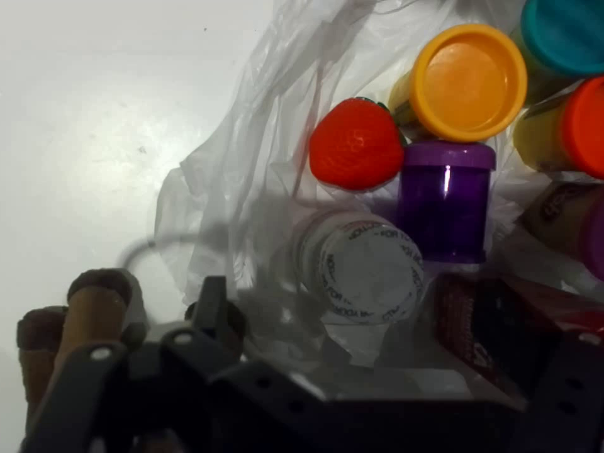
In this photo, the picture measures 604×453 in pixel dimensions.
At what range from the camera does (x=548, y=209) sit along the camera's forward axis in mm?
260

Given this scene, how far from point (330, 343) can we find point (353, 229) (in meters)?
0.083

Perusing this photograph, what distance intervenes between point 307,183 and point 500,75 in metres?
0.099

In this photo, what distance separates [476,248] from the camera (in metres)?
0.233

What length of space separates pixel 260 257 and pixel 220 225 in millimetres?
26

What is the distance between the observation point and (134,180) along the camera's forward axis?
0.245 m

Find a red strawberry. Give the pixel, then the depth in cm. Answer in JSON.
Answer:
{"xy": [357, 146], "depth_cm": 22.0}

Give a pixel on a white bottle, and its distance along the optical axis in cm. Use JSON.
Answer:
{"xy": [373, 270], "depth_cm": 18.0}

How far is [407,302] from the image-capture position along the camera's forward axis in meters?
0.182

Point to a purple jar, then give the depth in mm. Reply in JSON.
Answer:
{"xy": [446, 208], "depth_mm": 230}

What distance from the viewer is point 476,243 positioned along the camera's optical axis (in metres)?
0.233

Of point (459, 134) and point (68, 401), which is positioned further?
point (459, 134)

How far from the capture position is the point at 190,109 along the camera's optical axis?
246 millimetres

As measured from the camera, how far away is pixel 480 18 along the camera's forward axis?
0.259m

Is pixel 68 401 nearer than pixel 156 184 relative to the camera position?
Yes

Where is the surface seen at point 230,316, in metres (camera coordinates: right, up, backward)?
(-0.034, -0.043, -0.219)

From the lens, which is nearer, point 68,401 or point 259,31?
point 68,401

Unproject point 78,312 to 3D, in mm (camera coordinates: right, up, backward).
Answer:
(-104, -40, -207)

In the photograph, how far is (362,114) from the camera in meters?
0.224
